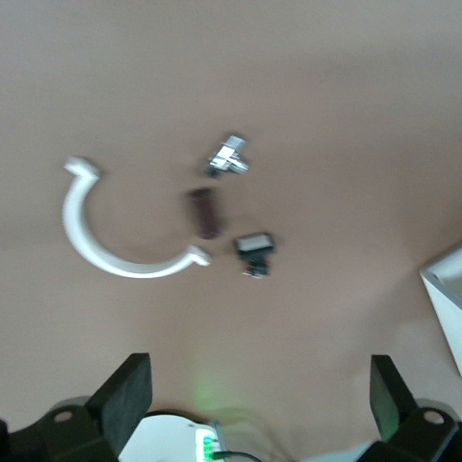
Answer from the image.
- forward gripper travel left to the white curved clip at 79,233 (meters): 0.291
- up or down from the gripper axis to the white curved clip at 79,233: up
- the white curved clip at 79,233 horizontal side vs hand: left
